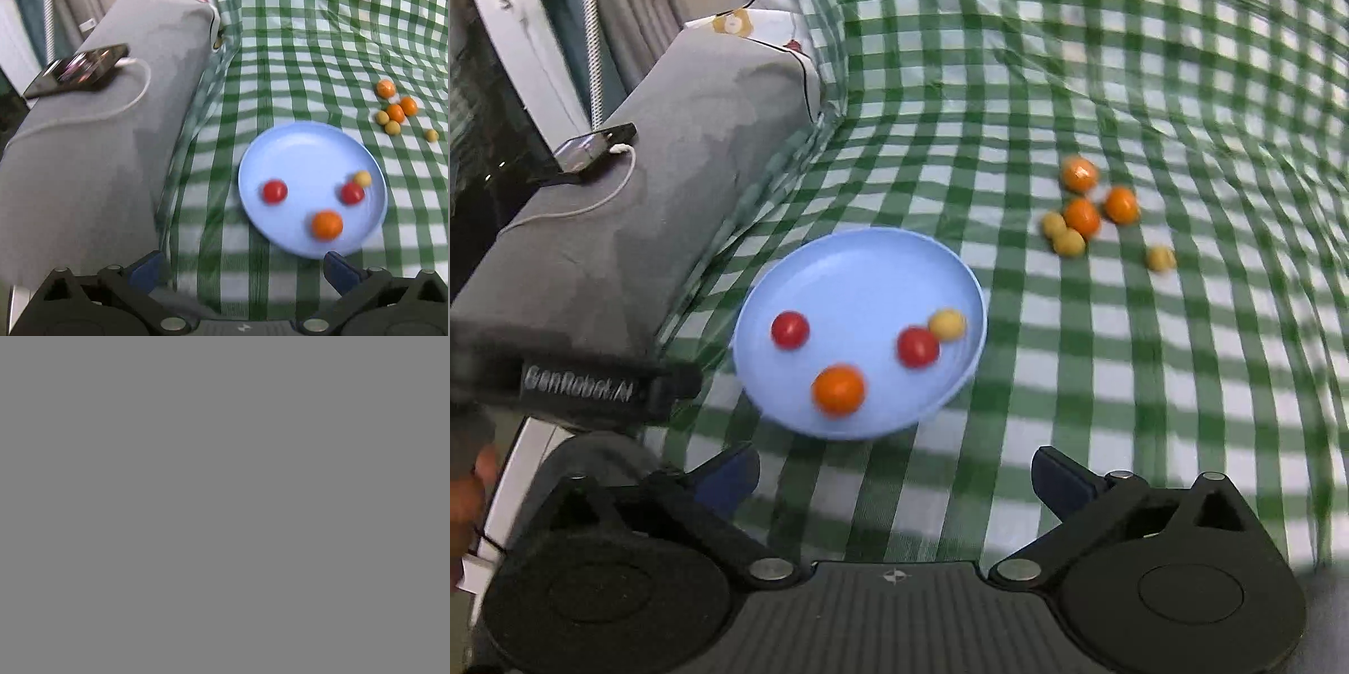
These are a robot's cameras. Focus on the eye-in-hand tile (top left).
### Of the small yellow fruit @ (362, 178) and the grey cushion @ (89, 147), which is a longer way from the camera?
the small yellow fruit

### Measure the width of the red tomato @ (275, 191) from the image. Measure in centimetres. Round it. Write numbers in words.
three centimetres

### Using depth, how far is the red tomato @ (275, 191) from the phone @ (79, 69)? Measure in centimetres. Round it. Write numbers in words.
twenty-eight centimetres

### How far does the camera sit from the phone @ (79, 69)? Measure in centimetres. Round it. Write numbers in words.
twenty centimetres

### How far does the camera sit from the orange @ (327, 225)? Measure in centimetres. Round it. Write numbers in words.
twenty-six centimetres

